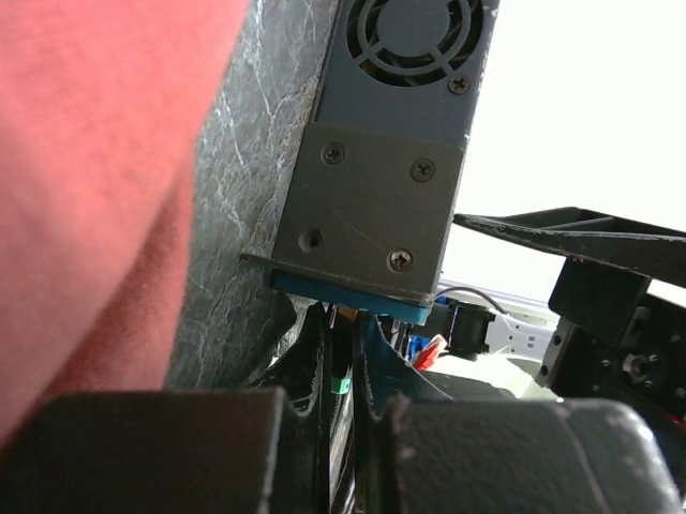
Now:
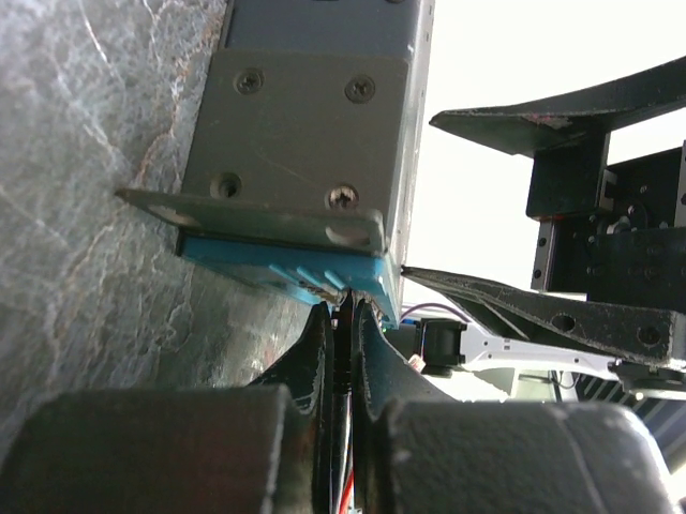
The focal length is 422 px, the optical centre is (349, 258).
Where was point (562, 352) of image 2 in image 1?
hidden
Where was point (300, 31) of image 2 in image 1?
[378, 112]
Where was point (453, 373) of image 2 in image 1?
[479, 357]
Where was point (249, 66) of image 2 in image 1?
[334, 141]
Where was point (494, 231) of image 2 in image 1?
hidden
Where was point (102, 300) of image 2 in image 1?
[226, 327]
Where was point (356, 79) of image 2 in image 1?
[419, 161]
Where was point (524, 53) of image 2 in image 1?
[591, 37]
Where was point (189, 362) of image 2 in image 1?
[268, 359]
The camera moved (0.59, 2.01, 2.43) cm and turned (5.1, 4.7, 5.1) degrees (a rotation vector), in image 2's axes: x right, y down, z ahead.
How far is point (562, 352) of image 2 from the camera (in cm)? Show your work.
In image 1: hidden, so can't triangulate
Depth by eye ≈ 53.8 cm
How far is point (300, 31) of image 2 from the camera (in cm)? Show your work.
In image 1: (378, 112)
Lens distortion: small
Without the rotation = (378, 112) rotated by (-5.1, -4.7, -5.1) degrees = (332, 153)
Shift in y = 153 − 31 = 122 px
Pixels from centre = 153 − 258 = -105 px
Depth = (focal length × move down − pixels from centre × move ahead) / shift = (422 × 2.01 − (-105) × 2.43) / 122 = (848.22 − (-255.15)) / 122 = 1103.37 / 122 = 9.0 cm
